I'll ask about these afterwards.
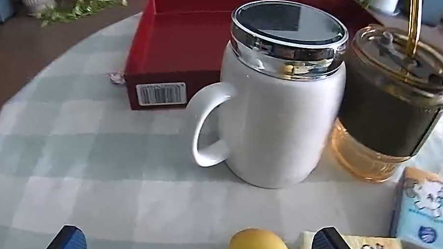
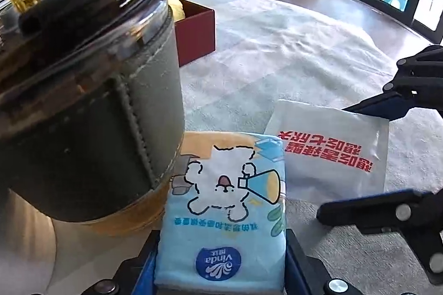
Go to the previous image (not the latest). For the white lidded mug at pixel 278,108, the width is 2.9 inches.
